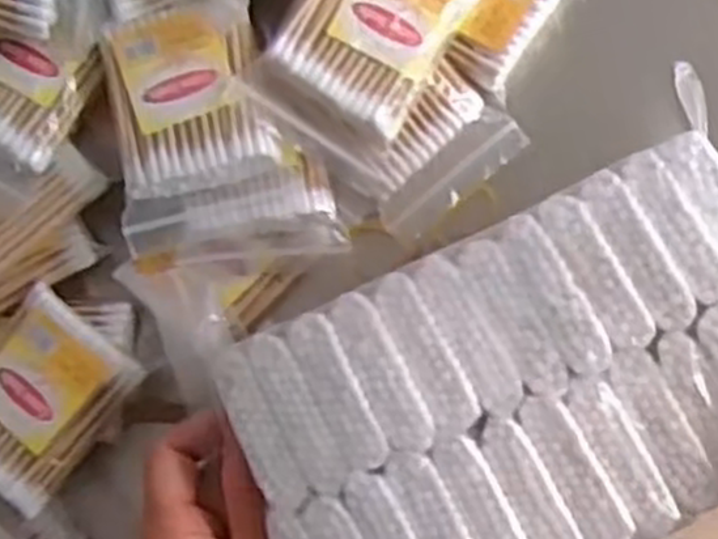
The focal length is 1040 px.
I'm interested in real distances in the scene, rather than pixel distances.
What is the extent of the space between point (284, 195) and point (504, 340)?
0.11m

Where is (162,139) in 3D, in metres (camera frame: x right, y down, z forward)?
(-0.073, -0.048, 0.391)

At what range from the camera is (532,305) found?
1.119 feet

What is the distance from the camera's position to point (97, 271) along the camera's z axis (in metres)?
0.46

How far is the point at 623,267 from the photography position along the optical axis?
1.106ft

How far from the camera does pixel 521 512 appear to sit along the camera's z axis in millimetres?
337

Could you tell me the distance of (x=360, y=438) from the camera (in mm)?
344

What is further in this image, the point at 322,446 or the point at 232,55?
the point at 232,55

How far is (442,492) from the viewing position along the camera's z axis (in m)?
0.34

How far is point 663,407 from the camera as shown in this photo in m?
0.34

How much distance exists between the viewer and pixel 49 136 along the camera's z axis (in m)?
0.41

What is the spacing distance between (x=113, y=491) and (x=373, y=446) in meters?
0.15

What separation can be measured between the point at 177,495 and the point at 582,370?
0.488 ft

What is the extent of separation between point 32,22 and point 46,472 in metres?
0.17

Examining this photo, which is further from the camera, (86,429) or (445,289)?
(86,429)

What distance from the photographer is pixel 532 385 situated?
34.2cm

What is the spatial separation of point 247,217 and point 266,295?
34 mm

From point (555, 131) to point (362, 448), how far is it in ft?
0.53

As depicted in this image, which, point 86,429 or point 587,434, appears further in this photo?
point 86,429

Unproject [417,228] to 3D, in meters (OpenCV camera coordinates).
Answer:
(0.024, -0.016, 0.418)

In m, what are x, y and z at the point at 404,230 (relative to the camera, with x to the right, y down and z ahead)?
(0.018, -0.015, 0.417)
